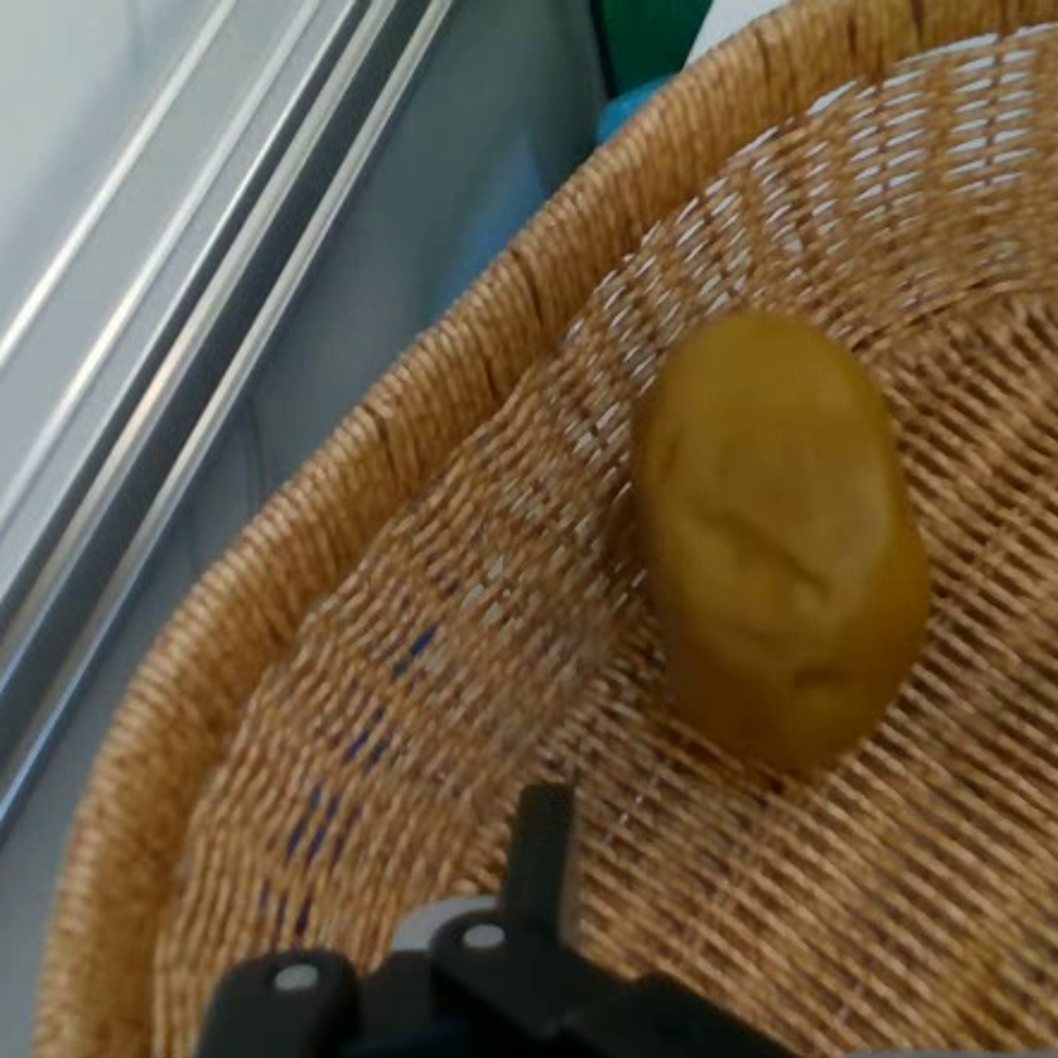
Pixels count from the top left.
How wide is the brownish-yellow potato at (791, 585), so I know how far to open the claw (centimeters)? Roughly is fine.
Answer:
5
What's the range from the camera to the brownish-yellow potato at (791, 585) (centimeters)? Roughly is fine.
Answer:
26
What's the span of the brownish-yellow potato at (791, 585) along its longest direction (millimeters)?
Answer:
88
